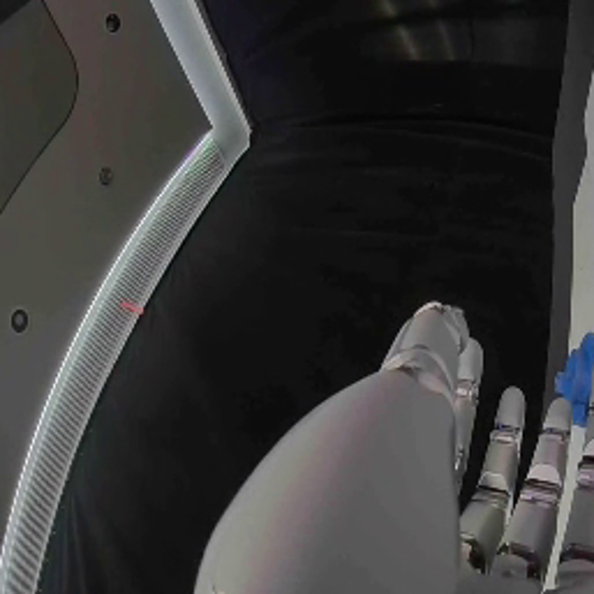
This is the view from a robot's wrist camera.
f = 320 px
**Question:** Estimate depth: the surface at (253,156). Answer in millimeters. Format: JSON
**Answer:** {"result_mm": 1495}

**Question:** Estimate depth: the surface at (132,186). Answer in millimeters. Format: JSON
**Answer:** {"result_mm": 1268}

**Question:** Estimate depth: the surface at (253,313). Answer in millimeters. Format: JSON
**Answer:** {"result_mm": 939}

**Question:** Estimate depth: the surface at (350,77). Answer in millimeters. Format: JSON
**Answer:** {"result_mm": 1114}

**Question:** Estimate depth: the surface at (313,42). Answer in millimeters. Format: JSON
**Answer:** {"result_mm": 1108}

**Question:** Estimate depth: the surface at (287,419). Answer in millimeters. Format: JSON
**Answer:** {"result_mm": 716}

